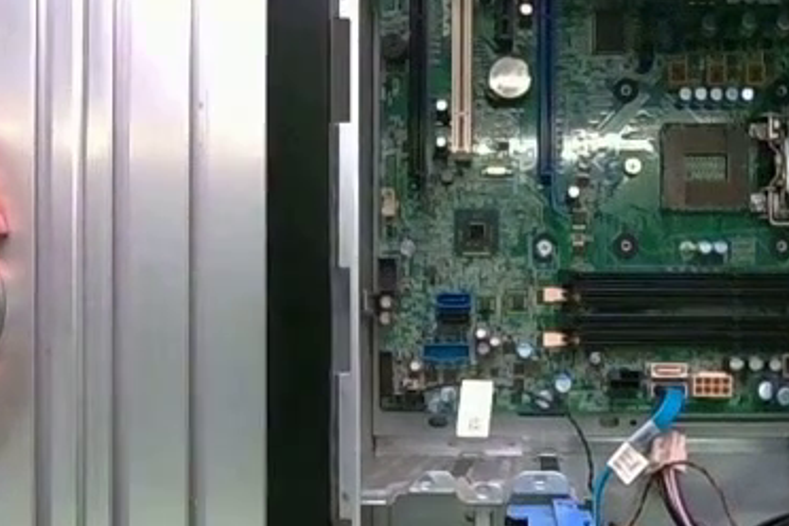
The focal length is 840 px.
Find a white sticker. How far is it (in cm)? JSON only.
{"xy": [474, 393], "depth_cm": 34.8}
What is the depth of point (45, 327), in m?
0.422
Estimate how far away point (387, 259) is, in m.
0.393
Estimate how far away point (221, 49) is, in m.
0.420
